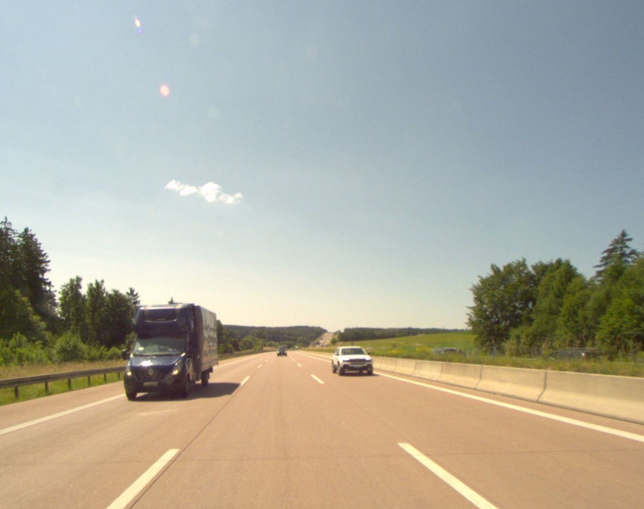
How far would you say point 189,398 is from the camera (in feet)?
44.6

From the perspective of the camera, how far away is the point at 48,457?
611cm

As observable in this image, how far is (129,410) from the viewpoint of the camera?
11279 millimetres

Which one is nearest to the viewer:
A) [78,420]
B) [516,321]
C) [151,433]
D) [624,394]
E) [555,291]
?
[151,433]

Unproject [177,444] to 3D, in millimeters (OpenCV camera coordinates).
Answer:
(-2573, 3287, 7042)

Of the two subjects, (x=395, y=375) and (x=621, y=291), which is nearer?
(x=395, y=375)

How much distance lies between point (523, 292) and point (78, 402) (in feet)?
262

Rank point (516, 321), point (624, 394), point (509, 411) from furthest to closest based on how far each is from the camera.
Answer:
1. point (516, 321)
2. point (509, 411)
3. point (624, 394)

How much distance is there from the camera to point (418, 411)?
34.9 ft

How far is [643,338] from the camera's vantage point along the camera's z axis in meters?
50.4

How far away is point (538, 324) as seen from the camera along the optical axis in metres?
71.7

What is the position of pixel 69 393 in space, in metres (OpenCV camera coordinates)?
(-10.12, 5.40, 15.87)

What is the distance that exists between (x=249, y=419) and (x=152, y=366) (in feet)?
16.4

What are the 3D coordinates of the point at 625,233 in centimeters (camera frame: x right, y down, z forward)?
(4945, -231, 8233)

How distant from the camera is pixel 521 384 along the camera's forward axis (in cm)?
1226

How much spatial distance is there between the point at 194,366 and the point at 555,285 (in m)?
67.5

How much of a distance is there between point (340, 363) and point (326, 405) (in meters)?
14.3

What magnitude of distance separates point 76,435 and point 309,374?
59.8ft

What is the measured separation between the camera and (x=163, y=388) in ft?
41.8

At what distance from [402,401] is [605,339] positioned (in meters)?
50.4

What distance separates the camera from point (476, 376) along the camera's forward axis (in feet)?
49.3

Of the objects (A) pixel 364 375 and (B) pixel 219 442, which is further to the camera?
(A) pixel 364 375

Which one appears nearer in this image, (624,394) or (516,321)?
(624,394)
